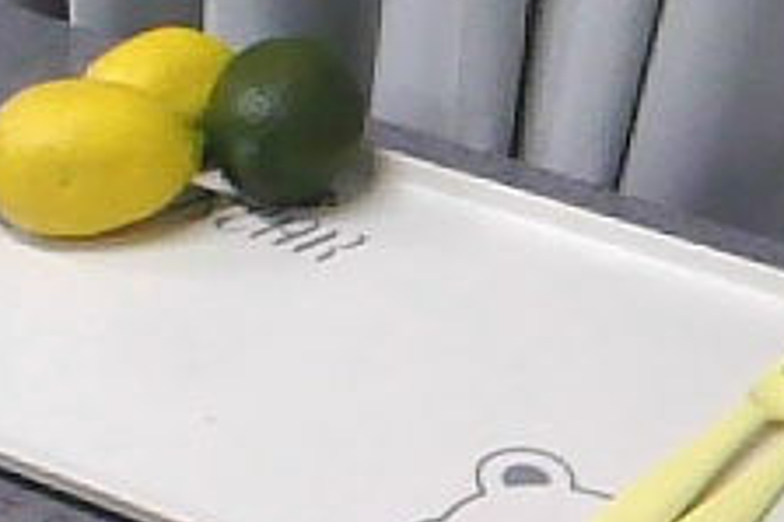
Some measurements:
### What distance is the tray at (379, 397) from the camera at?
Looks like 24.8 inches.

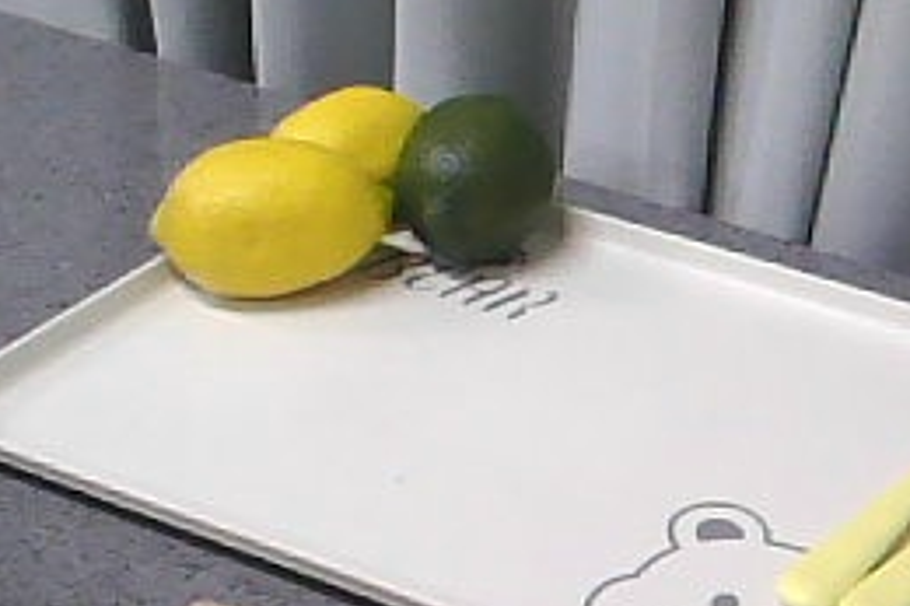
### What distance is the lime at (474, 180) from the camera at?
Looks like 27.7 inches.

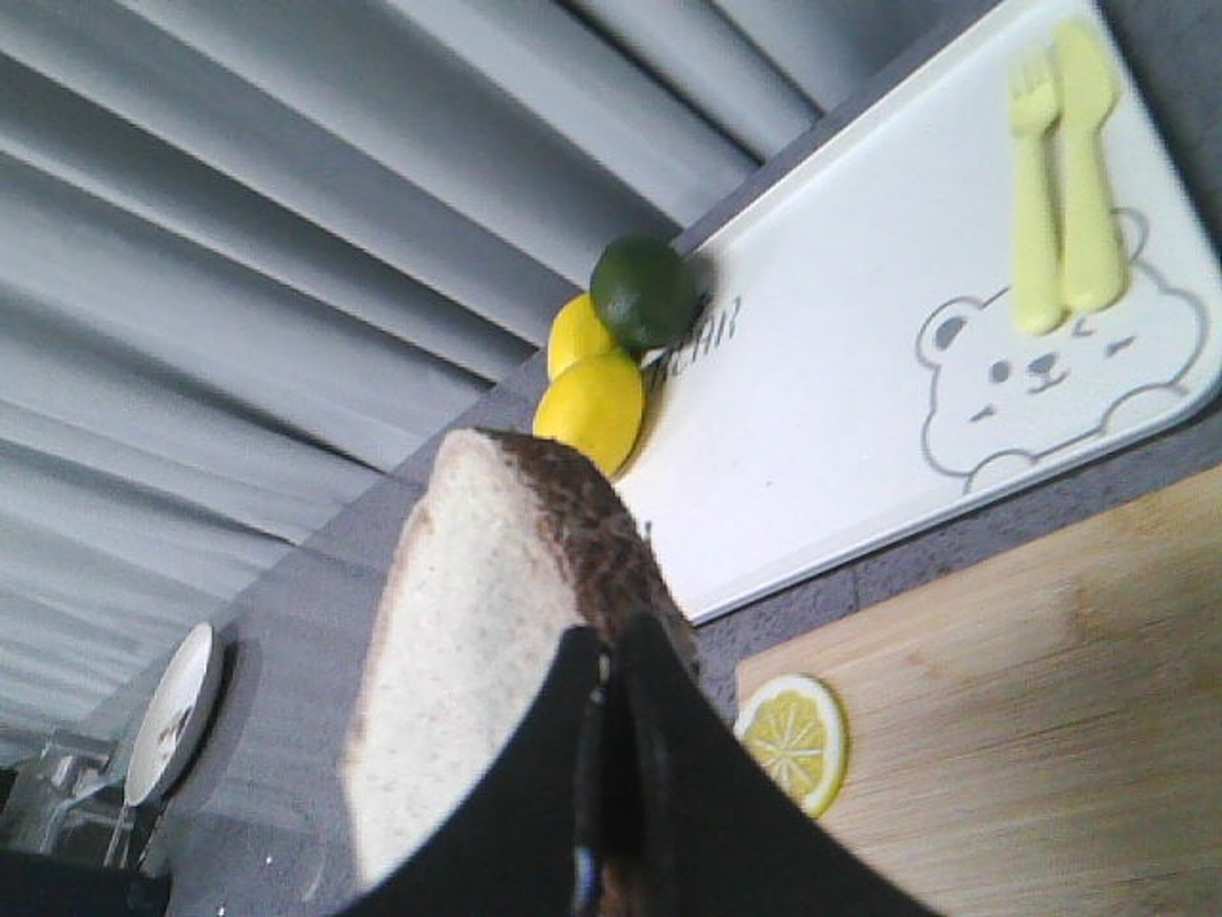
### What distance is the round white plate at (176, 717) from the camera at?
Looks like 44.6 inches.

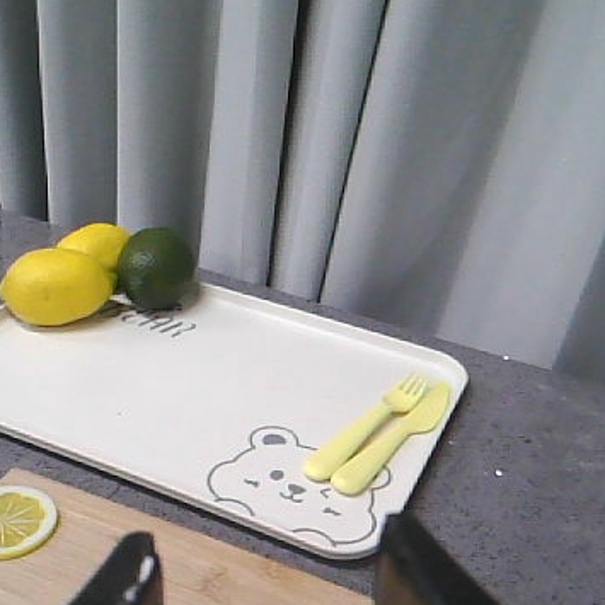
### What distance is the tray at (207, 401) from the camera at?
Looks like 24.7 inches.

